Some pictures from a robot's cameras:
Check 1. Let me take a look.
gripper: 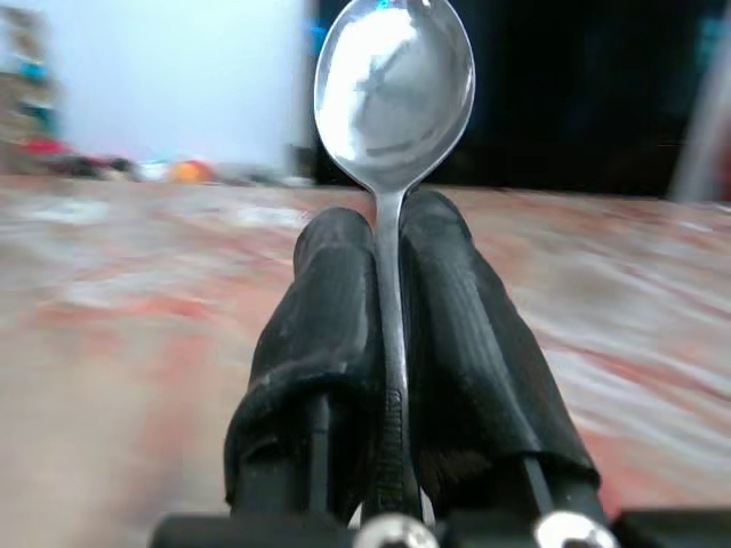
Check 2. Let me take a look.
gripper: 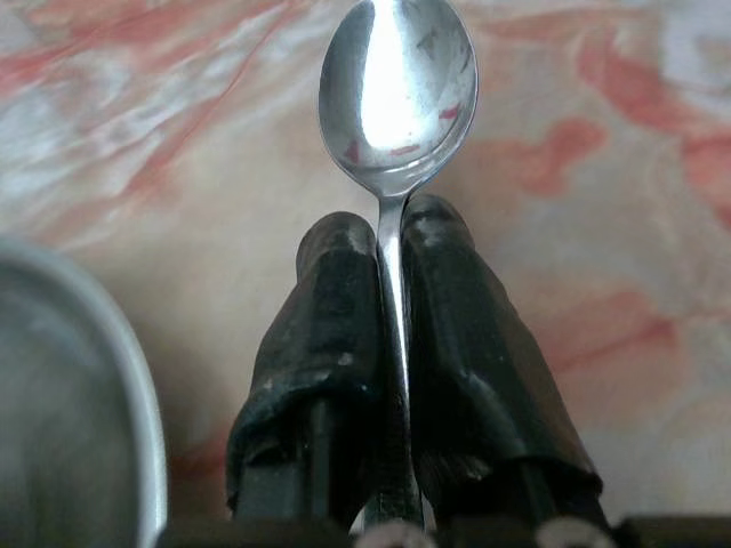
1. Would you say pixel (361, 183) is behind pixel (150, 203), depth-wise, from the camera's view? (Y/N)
N
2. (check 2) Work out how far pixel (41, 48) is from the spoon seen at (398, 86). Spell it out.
two hundred ninety-four millimetres
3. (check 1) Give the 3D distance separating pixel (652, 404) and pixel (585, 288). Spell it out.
one hundred ninety-four millimetres
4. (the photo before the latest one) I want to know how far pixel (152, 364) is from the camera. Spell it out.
three hundred twenty-seven millimetres
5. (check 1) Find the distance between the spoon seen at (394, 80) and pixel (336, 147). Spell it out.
twenty-two millimetres
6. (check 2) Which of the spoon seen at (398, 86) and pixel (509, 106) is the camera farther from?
pixel (509, 106)
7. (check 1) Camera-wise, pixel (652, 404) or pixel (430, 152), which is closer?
pixel (430, 152)
